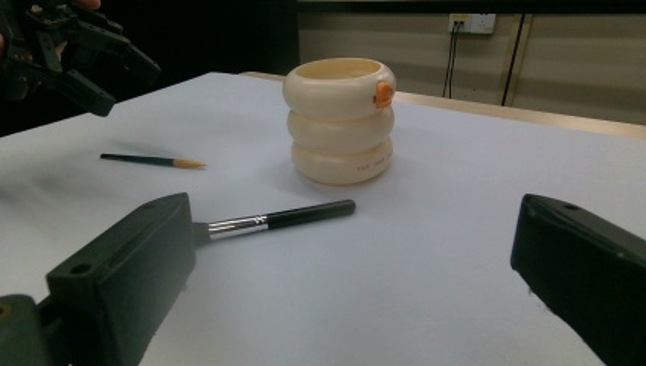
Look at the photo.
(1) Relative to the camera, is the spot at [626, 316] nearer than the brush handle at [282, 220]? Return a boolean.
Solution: True
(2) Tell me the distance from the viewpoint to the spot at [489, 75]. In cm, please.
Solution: Maybe 141.5 cm.
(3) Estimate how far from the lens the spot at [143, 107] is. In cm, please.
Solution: Somewhere near 55.6 cm.
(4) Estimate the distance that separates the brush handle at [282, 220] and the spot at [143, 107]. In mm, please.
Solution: Close to 423 mm.
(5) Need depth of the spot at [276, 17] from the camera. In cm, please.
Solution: Depth: 132.7 cm.
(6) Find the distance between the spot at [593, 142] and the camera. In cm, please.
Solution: The spot at [593, 142] sits about 35.7 cm away.
